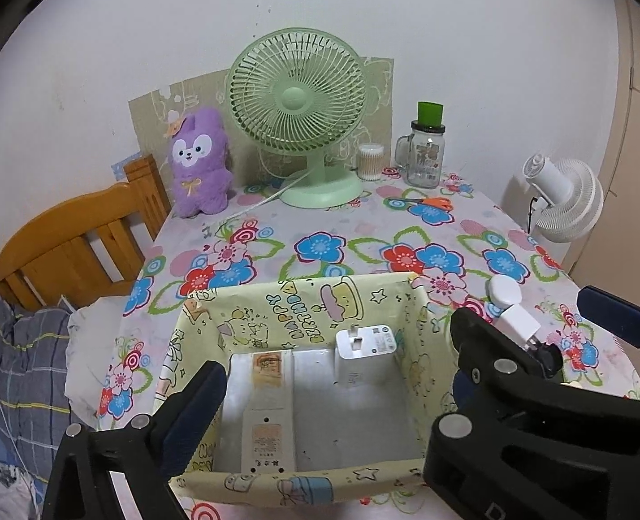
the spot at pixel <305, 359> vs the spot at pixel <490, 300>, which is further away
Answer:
My answer is the spot at pixel <490, 300>.
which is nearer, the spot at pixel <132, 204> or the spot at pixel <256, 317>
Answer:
The spot at pixel <256, 317> is nearer.
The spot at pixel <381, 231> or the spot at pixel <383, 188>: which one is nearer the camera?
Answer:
the spot at pixel <381, 231>
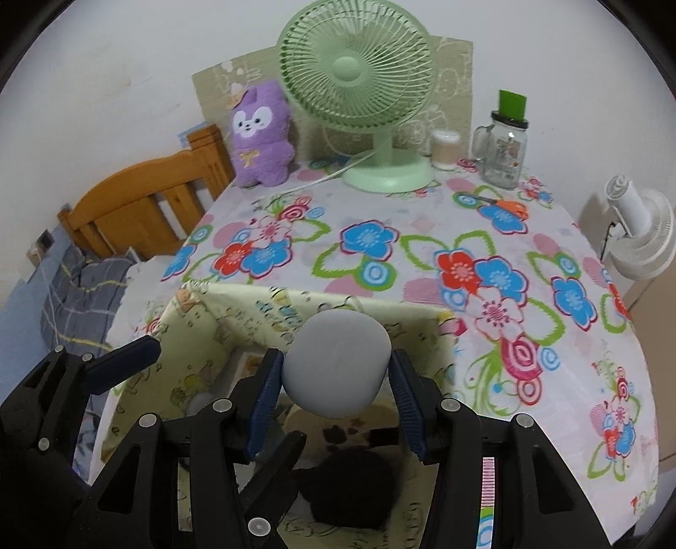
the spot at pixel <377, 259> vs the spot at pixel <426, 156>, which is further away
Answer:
My answer is the spot at pixel <426, 156>.
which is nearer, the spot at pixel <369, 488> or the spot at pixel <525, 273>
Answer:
The spot at pixel <369, 488> is nearer.
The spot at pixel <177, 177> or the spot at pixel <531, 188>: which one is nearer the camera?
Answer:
the spot at pixel <531, 188>
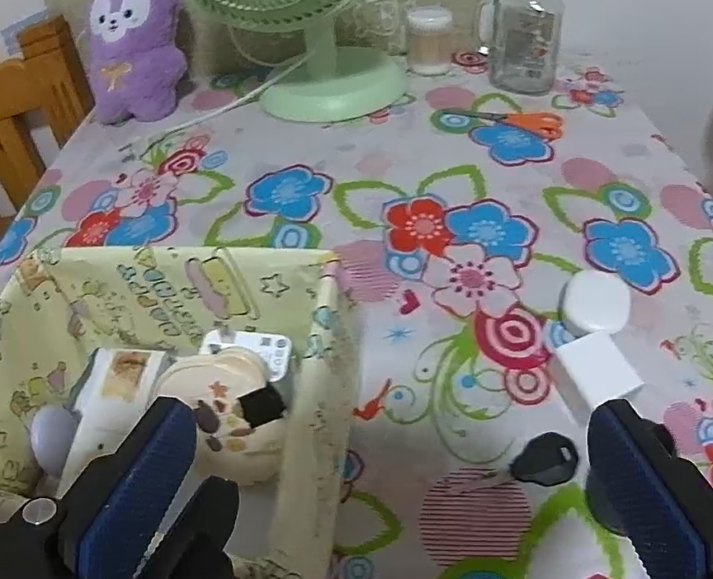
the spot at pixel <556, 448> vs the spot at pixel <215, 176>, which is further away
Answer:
My answer is the spot at pixel <215, 176>.
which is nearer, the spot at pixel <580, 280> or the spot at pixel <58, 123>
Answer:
The spot at pixel <580, 280> is nearer.
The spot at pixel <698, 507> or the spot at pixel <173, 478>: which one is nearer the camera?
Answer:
the spot at pixel <698, 507>
